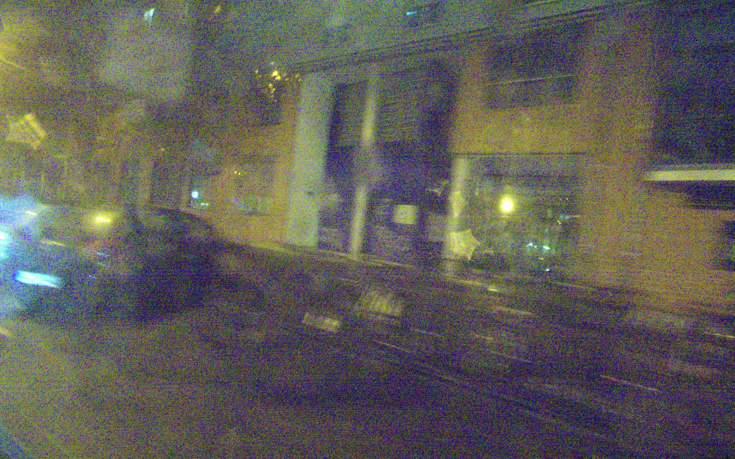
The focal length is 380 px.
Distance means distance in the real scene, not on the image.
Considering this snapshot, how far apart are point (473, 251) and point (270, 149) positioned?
9.28 m

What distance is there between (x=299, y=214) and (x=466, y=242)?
6989 millimetres

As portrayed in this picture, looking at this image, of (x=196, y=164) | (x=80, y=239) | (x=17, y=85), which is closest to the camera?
(x=80, y=239)

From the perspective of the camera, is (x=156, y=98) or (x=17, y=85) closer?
(x=156, y=98)

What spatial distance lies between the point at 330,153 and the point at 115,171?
1576cm

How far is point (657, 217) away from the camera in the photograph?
884cm

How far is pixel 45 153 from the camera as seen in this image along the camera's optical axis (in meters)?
29.1

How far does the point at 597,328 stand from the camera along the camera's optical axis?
3.08 m

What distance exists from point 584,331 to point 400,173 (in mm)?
10455

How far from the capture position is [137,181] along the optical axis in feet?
72.1

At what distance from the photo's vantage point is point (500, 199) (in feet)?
51.7

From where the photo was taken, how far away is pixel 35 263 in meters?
4.39

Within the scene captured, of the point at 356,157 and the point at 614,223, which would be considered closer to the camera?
the point at 614,223

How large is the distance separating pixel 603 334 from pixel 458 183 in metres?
8.93

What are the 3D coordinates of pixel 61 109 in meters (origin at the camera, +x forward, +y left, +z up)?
(16.34, 13.29, 5.44)

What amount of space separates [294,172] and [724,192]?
1306 cm

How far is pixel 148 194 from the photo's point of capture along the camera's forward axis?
20955 mm

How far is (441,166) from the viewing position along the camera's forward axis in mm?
13225

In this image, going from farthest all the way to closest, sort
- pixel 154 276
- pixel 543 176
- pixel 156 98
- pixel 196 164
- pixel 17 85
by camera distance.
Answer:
pixel 196 164 > pixel 17 85 > pixel 543 176 > pixel 154 276 > pixel 156 98

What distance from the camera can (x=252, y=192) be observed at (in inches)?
646

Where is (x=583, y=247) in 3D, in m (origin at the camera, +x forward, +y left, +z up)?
(9.63, -5.46, -0.18)

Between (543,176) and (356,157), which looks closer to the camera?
(543,176)

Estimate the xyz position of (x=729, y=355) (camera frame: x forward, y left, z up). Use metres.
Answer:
(3.09, -2.95, -0.91)
